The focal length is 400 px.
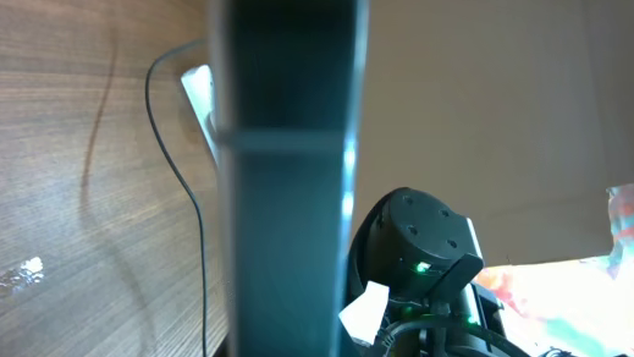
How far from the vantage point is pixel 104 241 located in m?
0.349

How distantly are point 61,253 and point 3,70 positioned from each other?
0.482 ft

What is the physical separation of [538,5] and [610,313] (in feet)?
7.199

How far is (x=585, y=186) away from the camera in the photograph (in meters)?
0.885

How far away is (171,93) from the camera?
1.609 feet

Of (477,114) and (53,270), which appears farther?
(477,114)

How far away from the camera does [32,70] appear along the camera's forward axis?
306mm

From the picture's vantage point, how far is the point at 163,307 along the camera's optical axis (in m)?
0.410

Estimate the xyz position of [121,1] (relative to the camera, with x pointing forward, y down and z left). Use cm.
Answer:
(42.6, -19.7, 21.8)

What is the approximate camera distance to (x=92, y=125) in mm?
357

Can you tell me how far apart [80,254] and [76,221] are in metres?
0.028

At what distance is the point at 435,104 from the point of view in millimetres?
898

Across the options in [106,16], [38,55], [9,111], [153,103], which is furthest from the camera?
[153,103]

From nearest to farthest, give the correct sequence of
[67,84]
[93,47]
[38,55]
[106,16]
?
[38,55]
[67,84]
[93,47]
[106,16]

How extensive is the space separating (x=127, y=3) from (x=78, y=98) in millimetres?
155

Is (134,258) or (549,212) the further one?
(549,212)

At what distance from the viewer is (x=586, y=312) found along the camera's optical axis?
2328 millimetres

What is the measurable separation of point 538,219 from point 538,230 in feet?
0.086

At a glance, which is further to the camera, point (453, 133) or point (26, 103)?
point (453, 133)

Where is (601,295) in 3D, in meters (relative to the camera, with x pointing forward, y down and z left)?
(2.289, 0.652, -1.587)

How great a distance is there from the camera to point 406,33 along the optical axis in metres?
0.880

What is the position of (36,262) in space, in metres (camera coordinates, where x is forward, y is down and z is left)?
(0.282, 0.063, 0.210)

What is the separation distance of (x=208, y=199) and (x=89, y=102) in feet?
0.692
